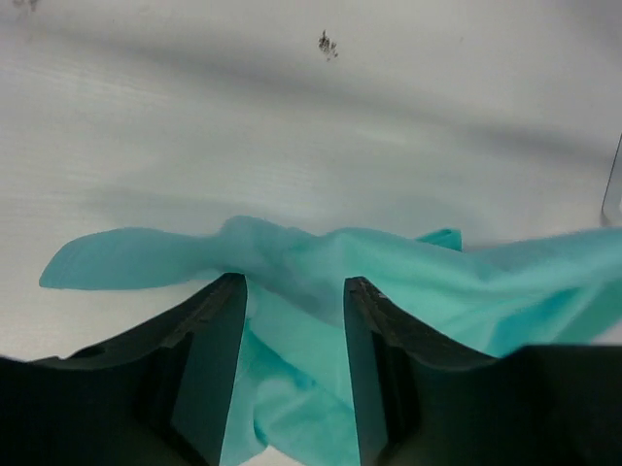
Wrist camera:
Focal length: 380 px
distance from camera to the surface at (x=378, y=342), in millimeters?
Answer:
84 millimeters.
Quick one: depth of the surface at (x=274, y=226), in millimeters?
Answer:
307 millimeters.
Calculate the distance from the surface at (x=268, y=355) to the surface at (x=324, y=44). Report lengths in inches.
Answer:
10 inches.
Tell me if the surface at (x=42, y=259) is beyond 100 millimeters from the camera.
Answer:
Yes.
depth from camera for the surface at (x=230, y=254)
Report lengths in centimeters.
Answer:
28 centimeters.
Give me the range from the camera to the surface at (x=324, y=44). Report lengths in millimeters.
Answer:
300 millimeters.
